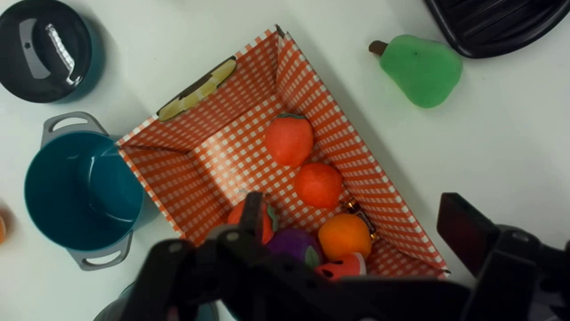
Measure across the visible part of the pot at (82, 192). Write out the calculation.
True size ≈ 14.3 cm
Edge pixels: (43, 129), (121, 261)
Size in the image = √((121 − 43)² + (261 − 129)²) = 153 px
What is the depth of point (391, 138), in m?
0.38
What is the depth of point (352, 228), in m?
0.33
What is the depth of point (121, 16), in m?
0.37
